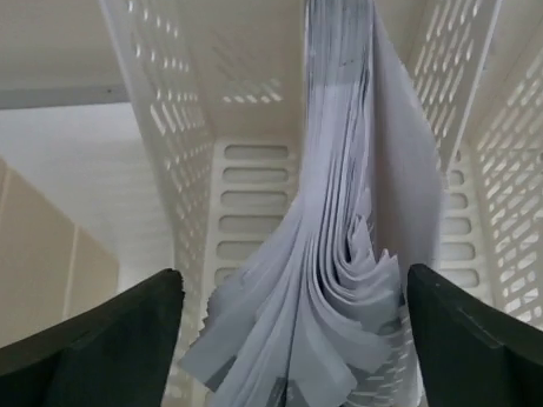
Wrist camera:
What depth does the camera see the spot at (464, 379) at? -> About 4 in
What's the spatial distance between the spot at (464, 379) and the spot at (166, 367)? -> About 3 in
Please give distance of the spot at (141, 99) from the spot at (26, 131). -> About 11 in
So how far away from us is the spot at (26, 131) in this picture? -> About 18 in
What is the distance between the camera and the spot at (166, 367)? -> About 5 in
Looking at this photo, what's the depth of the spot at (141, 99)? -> About 9 in
